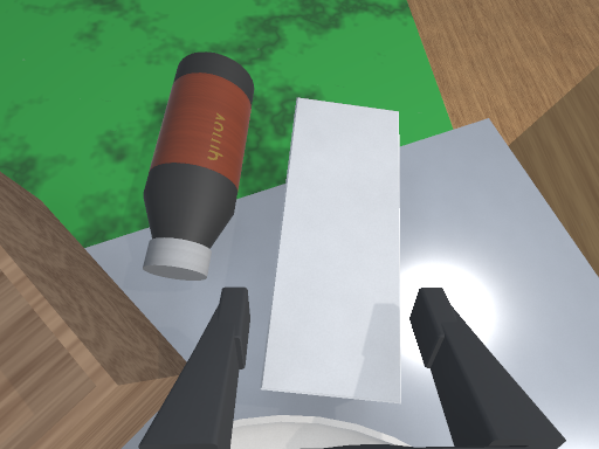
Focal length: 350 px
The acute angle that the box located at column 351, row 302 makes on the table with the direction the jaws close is 84 deg.
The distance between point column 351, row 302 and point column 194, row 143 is 10 cm.
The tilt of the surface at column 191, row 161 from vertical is 83 deg.
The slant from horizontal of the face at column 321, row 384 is 0 deg.
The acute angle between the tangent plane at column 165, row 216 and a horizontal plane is 30 deg.
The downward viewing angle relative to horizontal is 68 deg.
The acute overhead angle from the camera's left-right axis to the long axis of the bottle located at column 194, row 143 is 85 deg.
